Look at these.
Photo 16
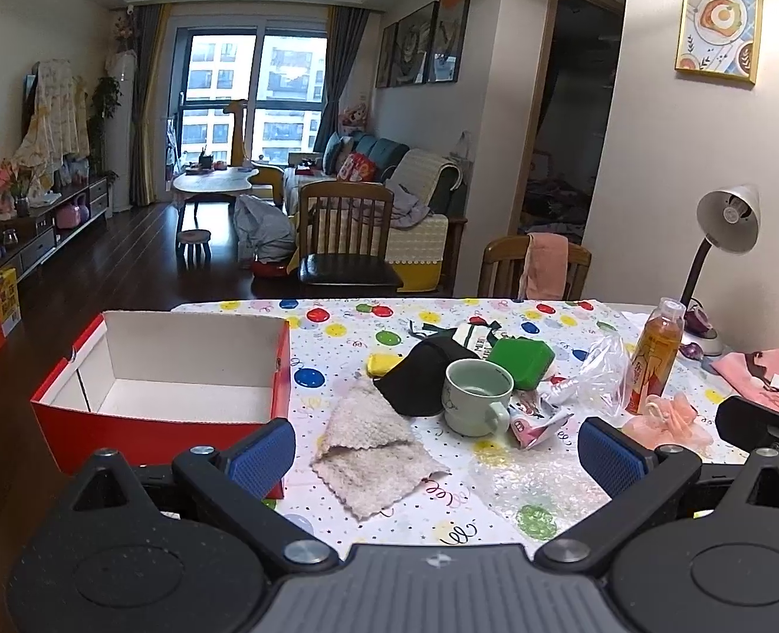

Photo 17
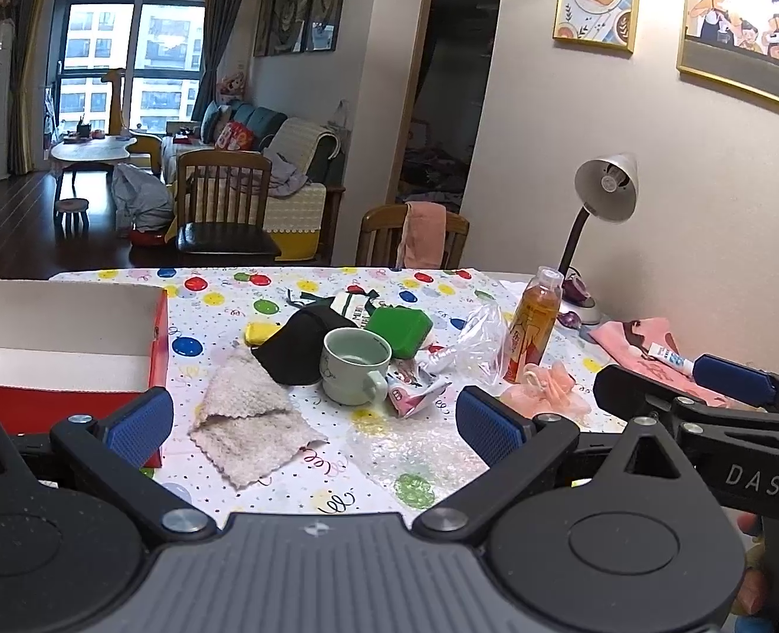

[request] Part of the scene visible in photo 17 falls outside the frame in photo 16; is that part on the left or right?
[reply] right
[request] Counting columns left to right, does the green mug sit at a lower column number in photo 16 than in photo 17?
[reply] no
